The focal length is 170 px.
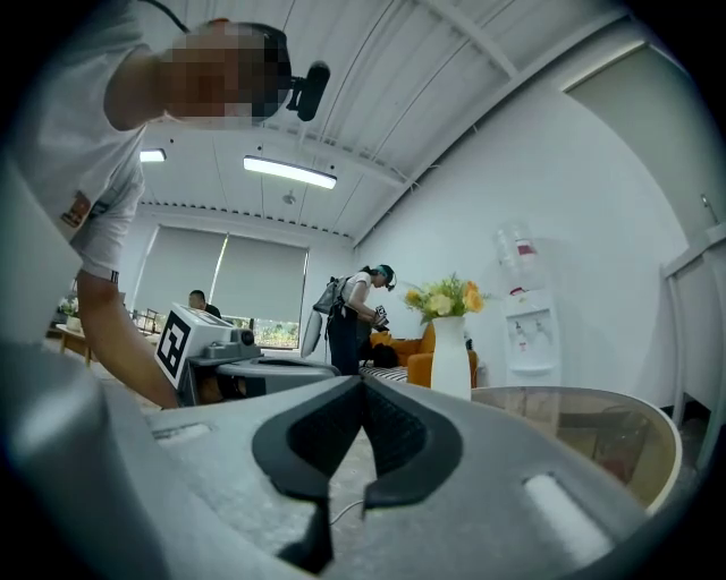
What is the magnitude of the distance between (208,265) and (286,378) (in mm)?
3964

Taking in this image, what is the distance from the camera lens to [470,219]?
1423mm

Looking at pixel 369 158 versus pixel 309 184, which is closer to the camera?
pixel 369 158

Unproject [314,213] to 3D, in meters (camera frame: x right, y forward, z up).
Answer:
(-0.972, 3.105, 1.498)

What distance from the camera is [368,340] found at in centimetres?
229.4

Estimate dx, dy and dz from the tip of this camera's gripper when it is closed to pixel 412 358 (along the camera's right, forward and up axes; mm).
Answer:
(301, 883, -370)

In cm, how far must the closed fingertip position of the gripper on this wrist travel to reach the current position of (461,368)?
32.9

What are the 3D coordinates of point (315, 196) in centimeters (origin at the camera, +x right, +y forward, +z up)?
(-84.0, 267.8, 161.9)

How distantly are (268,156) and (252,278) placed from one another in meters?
2.173

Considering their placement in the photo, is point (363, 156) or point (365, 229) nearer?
point (363, 156)

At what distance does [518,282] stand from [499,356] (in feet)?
1.940

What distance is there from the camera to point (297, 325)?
10.478 feet

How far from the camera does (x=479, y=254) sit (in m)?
1.317

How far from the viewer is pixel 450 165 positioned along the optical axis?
5.422 feet

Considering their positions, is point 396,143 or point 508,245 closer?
point 508,245

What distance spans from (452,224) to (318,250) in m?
2.797

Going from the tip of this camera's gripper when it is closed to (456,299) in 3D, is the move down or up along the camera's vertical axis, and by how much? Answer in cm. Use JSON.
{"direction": "up", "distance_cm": 3.2}

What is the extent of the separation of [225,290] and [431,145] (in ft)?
13.457

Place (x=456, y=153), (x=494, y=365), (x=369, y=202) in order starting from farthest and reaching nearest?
(x=369, y=202) → (x=456, y=153) → (x=494, y=365)

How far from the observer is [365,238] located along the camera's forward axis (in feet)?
11.886

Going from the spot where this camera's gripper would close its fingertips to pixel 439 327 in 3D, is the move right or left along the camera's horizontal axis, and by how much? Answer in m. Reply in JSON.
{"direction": "right", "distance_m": 0.180}

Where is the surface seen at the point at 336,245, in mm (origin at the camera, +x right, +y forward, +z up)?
(-648, 3821, 1030)

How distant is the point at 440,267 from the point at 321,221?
8.643 feet

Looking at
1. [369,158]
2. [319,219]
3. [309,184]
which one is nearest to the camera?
[369,158]

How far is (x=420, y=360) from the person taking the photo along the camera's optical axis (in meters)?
0.966

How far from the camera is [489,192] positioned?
122.4 centimetres

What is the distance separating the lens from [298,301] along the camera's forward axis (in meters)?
3.298
